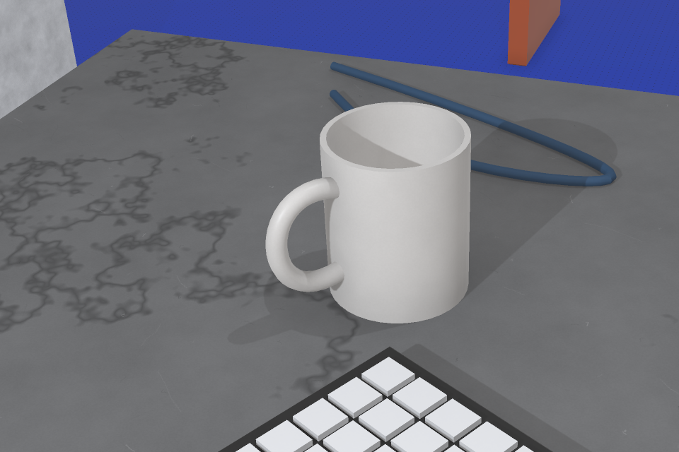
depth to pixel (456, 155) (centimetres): 48.0
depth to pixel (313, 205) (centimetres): 61.0
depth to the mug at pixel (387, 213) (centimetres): 48.1
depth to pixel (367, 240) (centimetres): 49.2
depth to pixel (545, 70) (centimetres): 279.8
